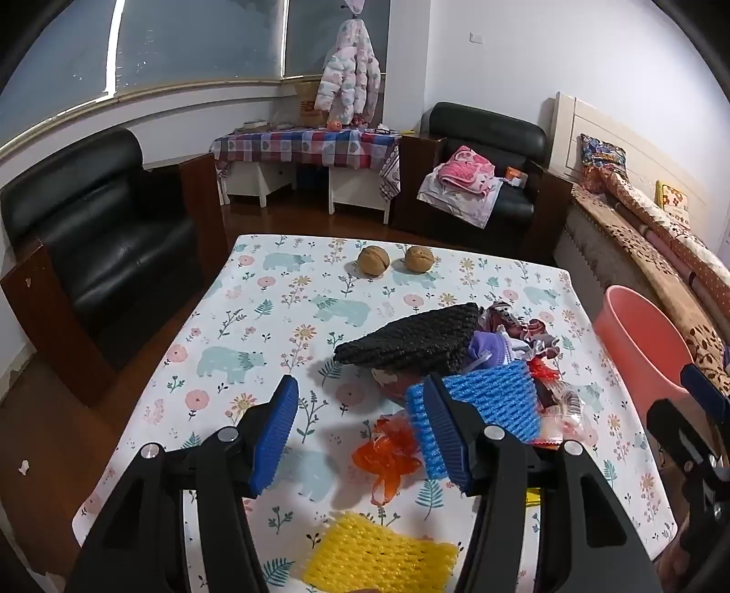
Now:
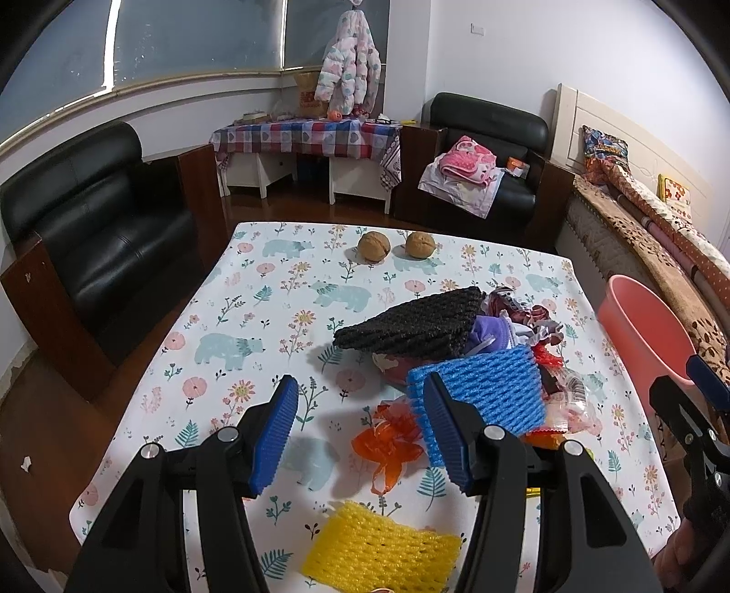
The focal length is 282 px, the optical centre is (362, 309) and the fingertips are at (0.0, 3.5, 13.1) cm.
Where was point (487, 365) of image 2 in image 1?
[484, 381]
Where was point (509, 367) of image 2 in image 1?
[505, 382]
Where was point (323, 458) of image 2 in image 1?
[324, 470]
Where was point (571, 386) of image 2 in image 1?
[567, 399]
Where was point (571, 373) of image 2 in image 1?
[567, 386]
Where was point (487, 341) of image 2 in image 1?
[484, 357]
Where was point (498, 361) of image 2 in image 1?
[494, 376]
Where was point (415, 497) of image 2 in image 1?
[414, 507]
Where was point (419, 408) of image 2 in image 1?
[416, 423]
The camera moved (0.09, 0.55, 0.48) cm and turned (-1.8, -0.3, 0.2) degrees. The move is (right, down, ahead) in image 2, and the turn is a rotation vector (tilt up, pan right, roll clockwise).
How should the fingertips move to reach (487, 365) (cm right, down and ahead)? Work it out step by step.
In image 1: (484, 381)
Lens distortion: small
Without the rotation = (484, 381) rotated by (1.8, 0.3, -0.2) degrees = (485, 371)
Parallax in y = 371 - 365 = 6 px, too small to triangulate
Depth ≈ 15.0 cm
Right of the camera ≈ 7.3 cm
Down from the camera ≈ 3.2 cm
Offset = (right, down, depth) - fingertips = (7.3, 3.2, 15.0) - (0.0, 3.5, 13.1) = (7.3, -0.3, 1.9) cm
Between the fingers? no
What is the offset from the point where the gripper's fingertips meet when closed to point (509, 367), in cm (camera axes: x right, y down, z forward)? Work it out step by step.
In image 1: (505, 382)
Lens distortion: too large to triangulate
Depth ≈ 15.2 cm
Right of the camera ≈ 8.9 cm
Down from the camera ≈ 3.5 cm
Offset = (right, down, depth) - fingertips = (8.9, 3.5, 15.2) - (0.0, 3.5, 13.1) = (8.9, 0.0, 2.1) cm
Between the fingers? no
